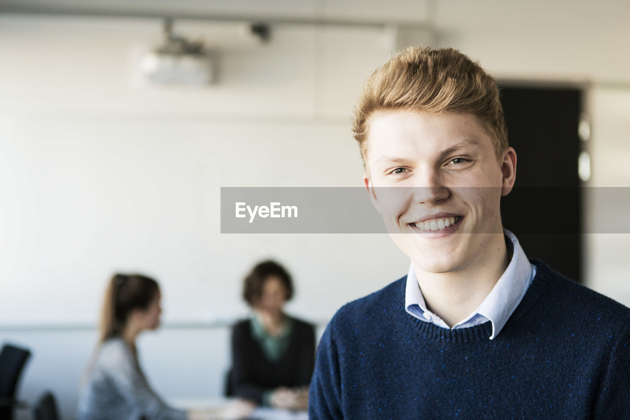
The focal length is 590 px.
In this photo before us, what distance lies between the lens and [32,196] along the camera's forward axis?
409 centimetres

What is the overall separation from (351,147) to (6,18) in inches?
100

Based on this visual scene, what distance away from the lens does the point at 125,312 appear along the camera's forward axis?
2.93m

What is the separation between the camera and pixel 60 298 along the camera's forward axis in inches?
160

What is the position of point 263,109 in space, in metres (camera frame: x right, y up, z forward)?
(-0.37, 0.73, 4.26)

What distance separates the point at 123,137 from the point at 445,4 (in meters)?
2.54

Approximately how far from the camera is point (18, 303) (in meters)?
4.04

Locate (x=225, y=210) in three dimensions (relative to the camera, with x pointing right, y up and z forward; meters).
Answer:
(-0.54, -0.01, 3.54)

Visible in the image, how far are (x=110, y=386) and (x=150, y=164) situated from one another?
1.76 metres

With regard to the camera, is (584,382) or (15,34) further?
(15,34)

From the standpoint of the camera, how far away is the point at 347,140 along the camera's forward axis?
4367mm

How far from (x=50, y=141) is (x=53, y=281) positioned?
3.19 ft

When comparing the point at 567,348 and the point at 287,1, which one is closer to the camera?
the point at 567,348

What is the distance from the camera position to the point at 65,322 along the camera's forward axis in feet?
13.4

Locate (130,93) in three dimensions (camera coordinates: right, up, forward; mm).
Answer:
(-1299, 820, 4160)

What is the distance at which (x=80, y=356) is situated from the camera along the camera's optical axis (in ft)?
13.3

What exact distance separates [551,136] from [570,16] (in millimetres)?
941

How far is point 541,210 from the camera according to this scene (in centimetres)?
448

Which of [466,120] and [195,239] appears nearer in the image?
[466,120]

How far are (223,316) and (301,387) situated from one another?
3.77 ft

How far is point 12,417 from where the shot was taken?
348 cm
